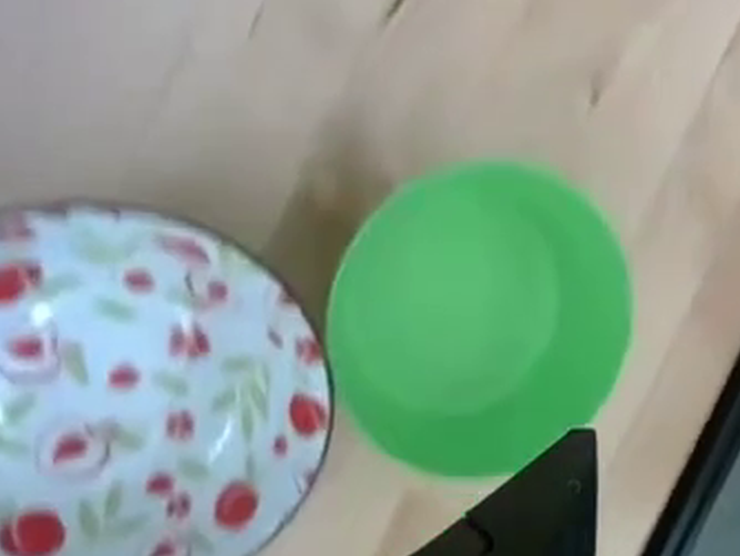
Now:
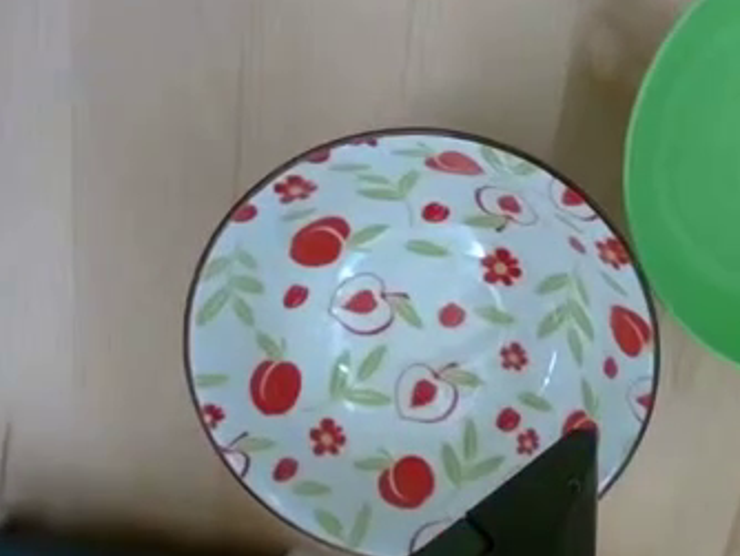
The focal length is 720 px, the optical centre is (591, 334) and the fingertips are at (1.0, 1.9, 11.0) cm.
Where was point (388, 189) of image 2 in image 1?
[102, 252]
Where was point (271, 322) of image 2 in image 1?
out of view
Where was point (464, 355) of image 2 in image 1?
[127, 416]
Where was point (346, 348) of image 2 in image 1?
out of view
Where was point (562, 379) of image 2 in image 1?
[230, 450]
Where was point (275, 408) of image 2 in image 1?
out of view
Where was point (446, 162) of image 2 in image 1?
[175, 244]
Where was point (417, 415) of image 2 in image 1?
[58, 468]
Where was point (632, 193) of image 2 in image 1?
[334, 308]
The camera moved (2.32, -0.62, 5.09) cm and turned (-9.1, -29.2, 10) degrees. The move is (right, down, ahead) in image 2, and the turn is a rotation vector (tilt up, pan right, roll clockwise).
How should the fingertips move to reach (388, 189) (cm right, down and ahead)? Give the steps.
Same point in image 1: (102, 252)
Lens distortion: small
Corrected for the turn = (102, 252) rotated by (9.1, 29.2, -10) degrees = (508, 201)
Disparity in x = 508 - 388 = 120 px
Pixels from centre = 508 - 591 = -83 px
Depth = (focal length · move right - pixels from centre · move ahead) / disparity = (720 · 2.32 - (-83) · 5.09) / 120 = (1670.4 - (-422.47)) / 120 = 2092.87 / 120 = 17.4 cm
Right of the camera = (x - centre x) · depth / focal length = (388 - 591) · 17.4 / 720 = -4.9 cm
Down from the camera = (y - centre y) · depth / focal length = (189 - 334) · 17.4 / 720 = -3.5 cm
From the fingertips = (right, down, depth) - fingertips = (-4.9, -3.5, 17.4) - (1.0, 1.9, 11.0) = (-5.9, -5.4, 6.4) cm
If I closed now, would that point be between the fingertips? no
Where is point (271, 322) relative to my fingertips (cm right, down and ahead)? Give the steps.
Same point in image 1: out of view, so can't triangulate
Depth ≈ 19.0 cm
Right of the camera = (x - centre x) · depth / focal length = (271 - 591) · 19.0 / 720 = -8.4 cm
Down from the camera = (y - centre y) · depth / focal length = (322 - 334) · 19.0 / 720 = -0.3 cm
From the fingertips = (right, down, depth) - fingertips = (-8.4, -0.3, 19.0) - (1.0, 1.9, 11.0) = (-9.4, -2.2, 8.0) cm
If I closed now, would that point be between the fingertips? no
